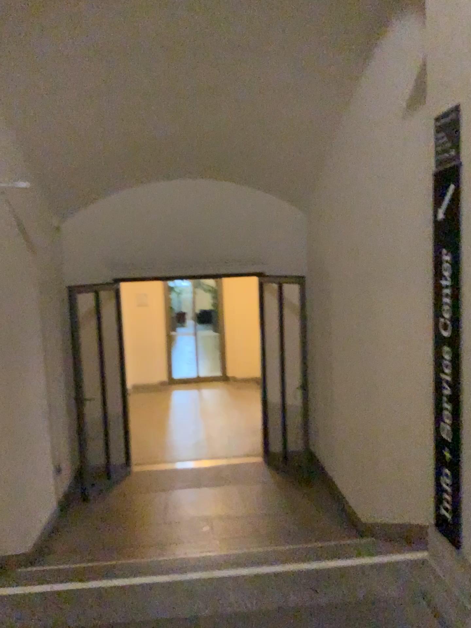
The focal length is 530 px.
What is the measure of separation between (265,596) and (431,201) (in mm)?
1904

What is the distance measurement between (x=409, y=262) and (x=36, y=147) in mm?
3257

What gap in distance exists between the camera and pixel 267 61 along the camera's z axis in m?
4.14

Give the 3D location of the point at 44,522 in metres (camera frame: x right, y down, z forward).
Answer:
(-1.65, 1.80, 4.53)

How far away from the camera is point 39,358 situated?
4.78 m

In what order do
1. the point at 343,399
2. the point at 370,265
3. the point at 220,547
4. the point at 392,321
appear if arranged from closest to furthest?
the point at 392,321 < the point at 370,265 < the point at 220,547 < the point at 343,399

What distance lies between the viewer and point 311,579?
2.57 m

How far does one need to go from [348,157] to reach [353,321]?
1361 millimetres

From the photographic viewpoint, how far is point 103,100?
4.45 metres

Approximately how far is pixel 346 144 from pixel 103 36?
81.3 inches

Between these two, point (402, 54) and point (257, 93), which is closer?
point (402, 54)

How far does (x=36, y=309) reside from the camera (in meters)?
4.79

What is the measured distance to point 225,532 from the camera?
4660 millimetres

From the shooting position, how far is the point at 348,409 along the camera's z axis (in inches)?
188

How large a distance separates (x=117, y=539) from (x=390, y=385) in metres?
2.67

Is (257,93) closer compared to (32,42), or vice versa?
(32,42)

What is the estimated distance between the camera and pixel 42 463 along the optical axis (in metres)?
4.58

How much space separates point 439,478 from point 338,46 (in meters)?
3.12

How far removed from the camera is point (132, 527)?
4777 mm

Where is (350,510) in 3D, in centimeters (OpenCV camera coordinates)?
(102, 176, 470)

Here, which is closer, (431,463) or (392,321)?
(431,463)

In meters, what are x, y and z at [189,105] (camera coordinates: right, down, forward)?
(-0.42, -1.83, 4.68)

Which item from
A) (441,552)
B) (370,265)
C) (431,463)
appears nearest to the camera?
(441,552)
